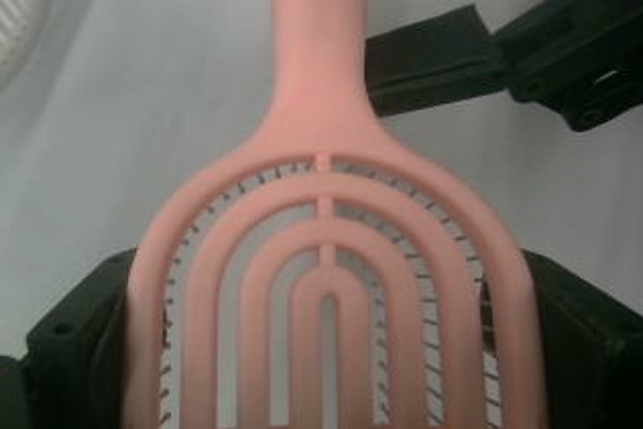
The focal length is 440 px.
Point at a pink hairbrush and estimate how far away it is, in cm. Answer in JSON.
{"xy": [363, 208], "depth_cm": 7.7}
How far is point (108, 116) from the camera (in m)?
0.21
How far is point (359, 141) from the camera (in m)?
0.08
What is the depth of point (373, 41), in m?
0.10
